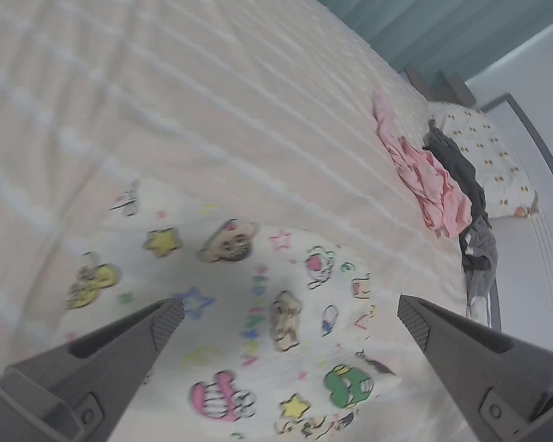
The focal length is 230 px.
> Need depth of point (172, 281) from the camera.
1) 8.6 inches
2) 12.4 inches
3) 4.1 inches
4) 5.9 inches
4)
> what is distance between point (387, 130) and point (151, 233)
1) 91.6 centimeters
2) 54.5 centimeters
2)
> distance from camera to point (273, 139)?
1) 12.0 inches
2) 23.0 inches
1)
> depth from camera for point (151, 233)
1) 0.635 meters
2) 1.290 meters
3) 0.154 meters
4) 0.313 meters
3)
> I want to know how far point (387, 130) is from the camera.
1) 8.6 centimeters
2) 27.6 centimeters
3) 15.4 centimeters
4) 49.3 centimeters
4)
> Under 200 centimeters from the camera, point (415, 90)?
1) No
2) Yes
2)
